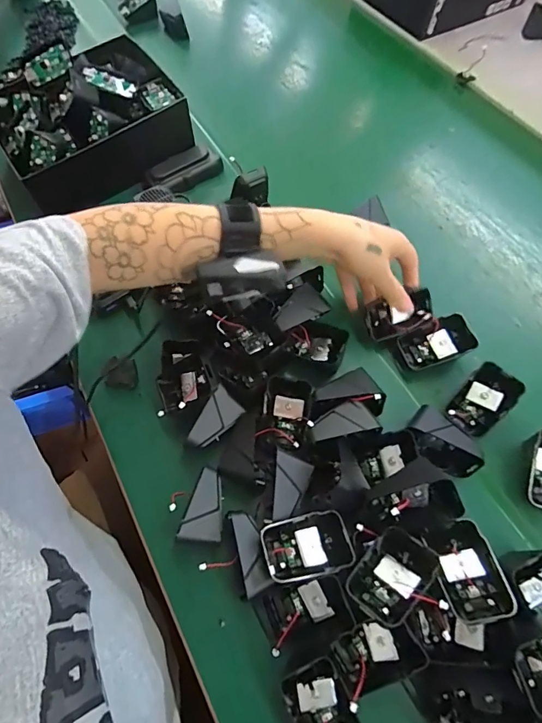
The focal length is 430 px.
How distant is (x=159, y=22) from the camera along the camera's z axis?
2.380 ft

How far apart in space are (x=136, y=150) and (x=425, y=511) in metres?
0.510

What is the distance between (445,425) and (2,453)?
36.4cm

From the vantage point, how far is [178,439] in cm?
43.3

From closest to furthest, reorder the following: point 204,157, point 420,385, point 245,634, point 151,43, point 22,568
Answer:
1. point 22,568
2. point 245,634
3. point 420,385
4. point 204,157
5. point 151,43

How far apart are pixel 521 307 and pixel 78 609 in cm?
52.1

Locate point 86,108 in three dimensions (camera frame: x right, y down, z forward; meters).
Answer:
(-0.227, -0.311, 0.493)

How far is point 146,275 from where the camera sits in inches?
13.72

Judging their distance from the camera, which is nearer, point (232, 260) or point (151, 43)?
point (232, 260)

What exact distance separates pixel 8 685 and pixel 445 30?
3.295 feet

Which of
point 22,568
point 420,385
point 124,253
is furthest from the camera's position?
point 420,385

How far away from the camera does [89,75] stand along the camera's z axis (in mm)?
510

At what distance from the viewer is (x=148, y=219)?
32.9cm

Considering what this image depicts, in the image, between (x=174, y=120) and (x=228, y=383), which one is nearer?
(x=228, y=383)

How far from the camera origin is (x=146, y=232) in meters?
0.328

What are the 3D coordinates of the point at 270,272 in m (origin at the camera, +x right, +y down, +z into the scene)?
(-0.002, -0.071, 0.342)

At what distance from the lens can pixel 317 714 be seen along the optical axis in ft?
1.148

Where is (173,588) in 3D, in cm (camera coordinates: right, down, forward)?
(-9.0, 20.3, 39.4)

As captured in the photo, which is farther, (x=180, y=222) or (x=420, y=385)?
(x=420, y=385)

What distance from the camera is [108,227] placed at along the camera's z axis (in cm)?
31.8

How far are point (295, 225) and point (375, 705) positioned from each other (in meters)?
0.379

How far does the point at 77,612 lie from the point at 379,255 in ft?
1.184

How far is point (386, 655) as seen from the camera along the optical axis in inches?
14.20
